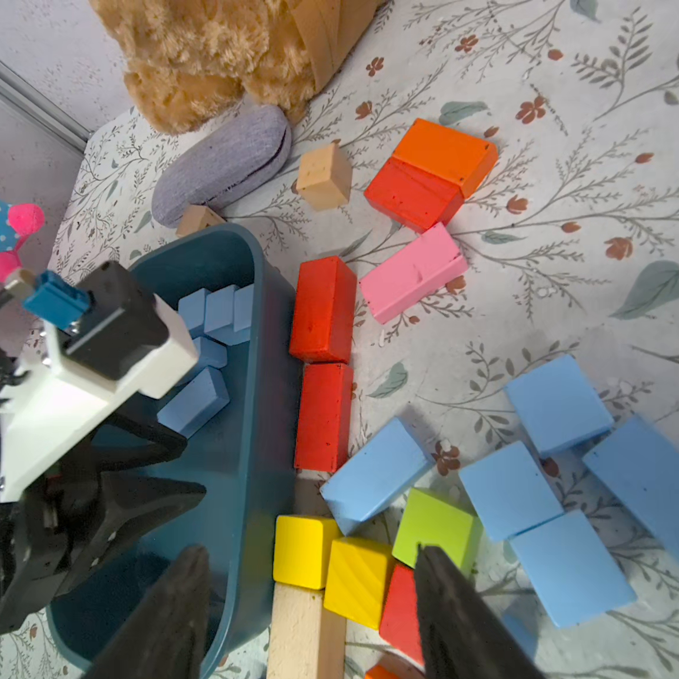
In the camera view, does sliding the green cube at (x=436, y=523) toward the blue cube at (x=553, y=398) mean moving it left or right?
Right
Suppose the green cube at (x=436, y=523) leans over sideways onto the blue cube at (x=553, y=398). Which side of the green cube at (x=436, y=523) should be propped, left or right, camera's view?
Right
